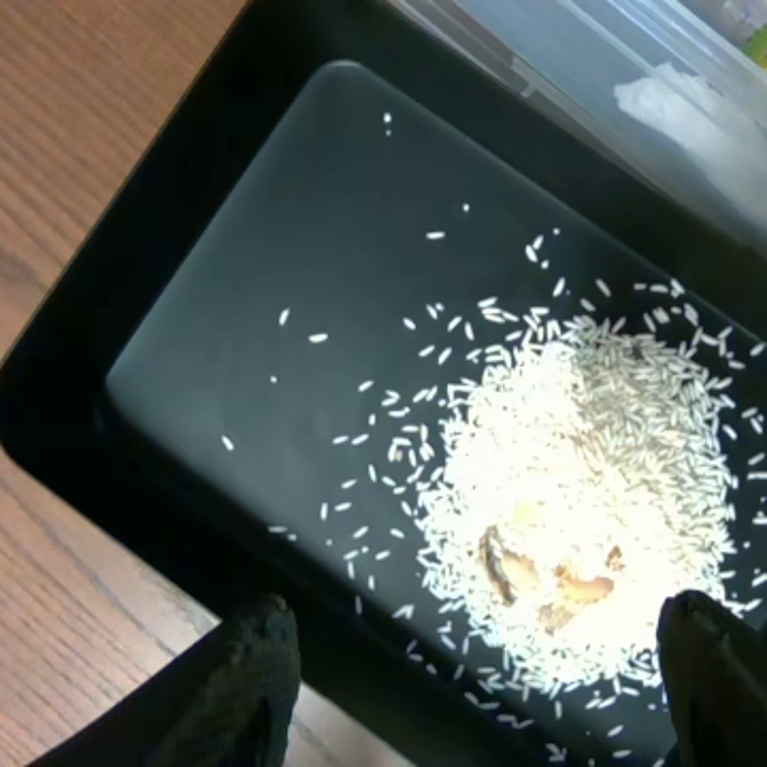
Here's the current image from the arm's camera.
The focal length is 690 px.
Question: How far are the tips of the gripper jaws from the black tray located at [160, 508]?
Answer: 191 millimetres

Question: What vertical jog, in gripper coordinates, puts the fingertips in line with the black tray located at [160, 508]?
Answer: 78 millimetres down

